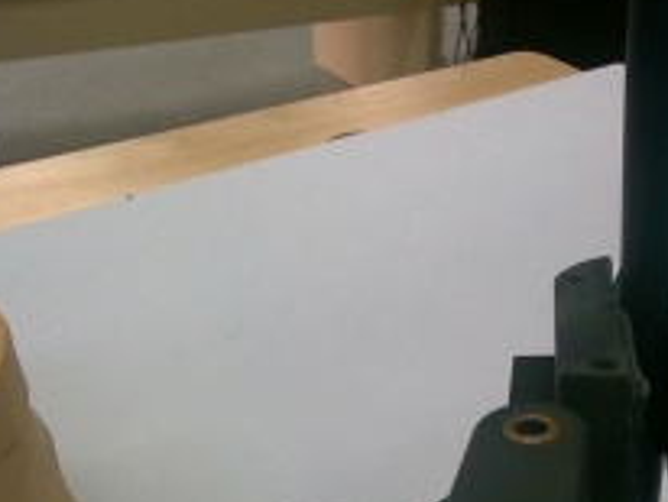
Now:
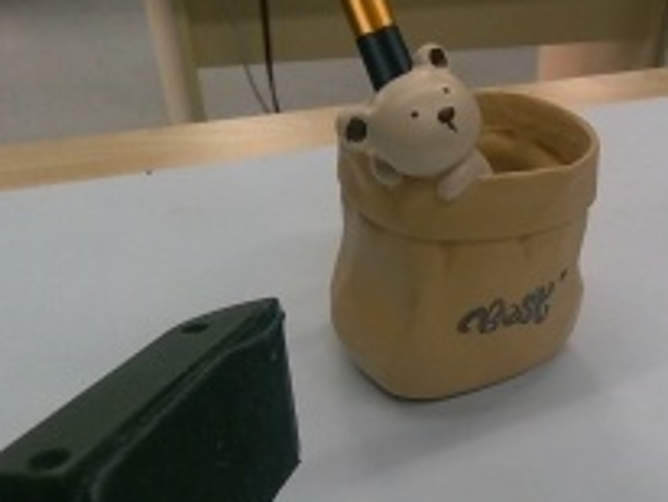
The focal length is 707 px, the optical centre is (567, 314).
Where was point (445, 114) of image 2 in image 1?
out of view
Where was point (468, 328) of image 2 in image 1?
out of view
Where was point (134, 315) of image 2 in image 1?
out of view
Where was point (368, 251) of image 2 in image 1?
out of view
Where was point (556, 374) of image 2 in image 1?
out of view
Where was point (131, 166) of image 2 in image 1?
out of view
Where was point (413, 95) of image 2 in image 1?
out of view
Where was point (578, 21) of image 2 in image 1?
out of view
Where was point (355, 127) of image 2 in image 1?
out of view
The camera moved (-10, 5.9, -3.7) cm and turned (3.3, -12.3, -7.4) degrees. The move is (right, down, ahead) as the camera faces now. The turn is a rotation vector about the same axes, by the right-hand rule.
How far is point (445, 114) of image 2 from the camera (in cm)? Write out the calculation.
In image 1: out of view, so can't triangulate
Estimated depth ≈ 16.7 cm
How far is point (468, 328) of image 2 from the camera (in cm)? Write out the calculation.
In image 1: out of view, so can't triangulate
Estimated depth ≈ 20.7 cm
